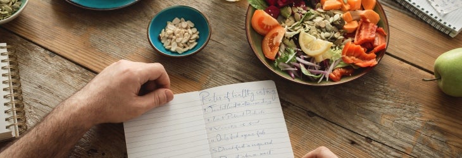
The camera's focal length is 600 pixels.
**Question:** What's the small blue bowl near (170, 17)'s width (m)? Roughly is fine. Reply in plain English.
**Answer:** A gripper closing on the small blue bowl near (170, 17) needs an opening of about 0.09 meters.

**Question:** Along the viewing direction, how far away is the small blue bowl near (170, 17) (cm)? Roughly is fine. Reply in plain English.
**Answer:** The depth of the small blue bowl near (170, 17) is 86 centimeters.

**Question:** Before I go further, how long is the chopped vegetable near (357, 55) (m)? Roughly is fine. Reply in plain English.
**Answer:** In real life, the chopped vegetable near (357, 55) is about 0.05 meters long.

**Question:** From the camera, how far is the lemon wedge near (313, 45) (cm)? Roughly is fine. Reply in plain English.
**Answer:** The camera is separated from the lemon wedge near (313, 45) by 83 centimeters.

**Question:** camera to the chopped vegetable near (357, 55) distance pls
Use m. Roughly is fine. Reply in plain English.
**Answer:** The z-distance from the camera to the chopped vegetable near (357, 55) is 0.82 meters.

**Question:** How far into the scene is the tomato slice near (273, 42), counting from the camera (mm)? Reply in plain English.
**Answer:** The camera is separated from the tomato slice near (273, 42) by 829 millimeters.

